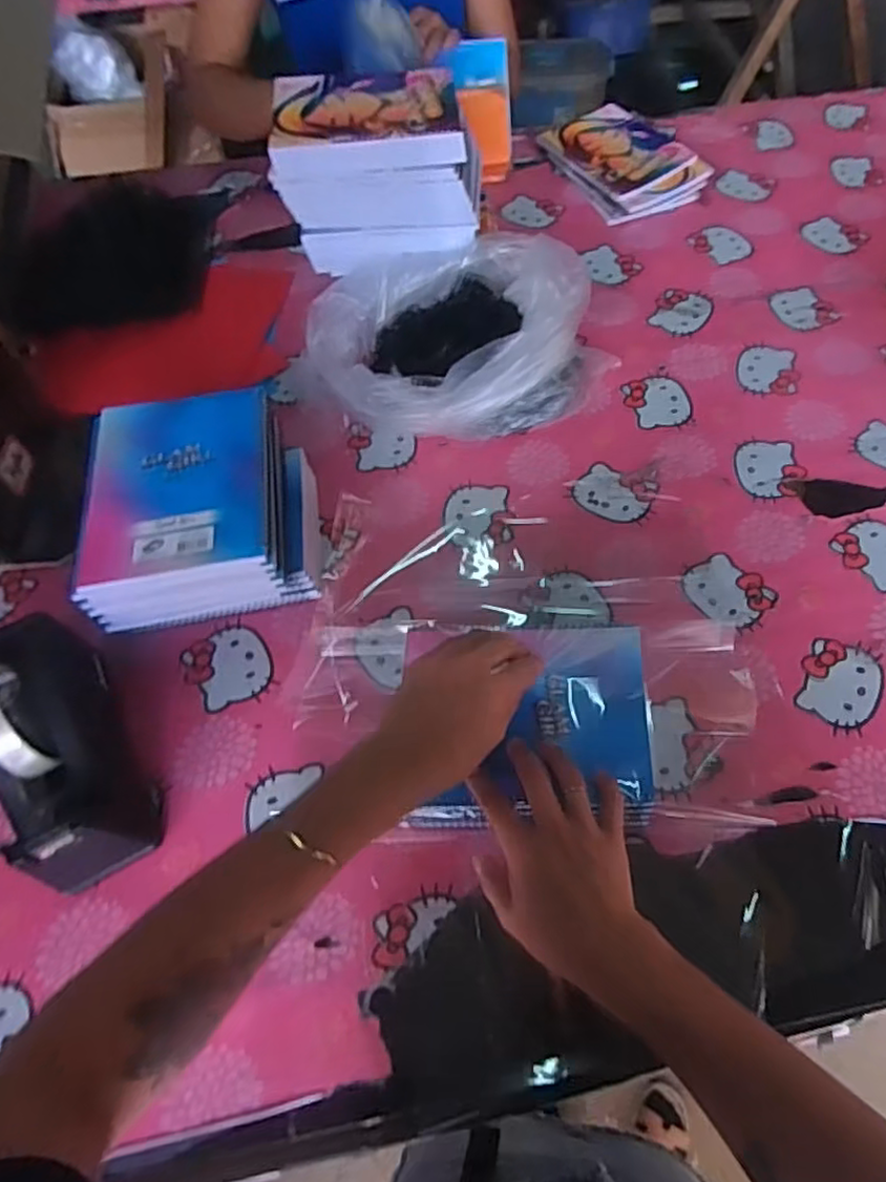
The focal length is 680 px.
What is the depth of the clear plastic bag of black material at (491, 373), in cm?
75.6
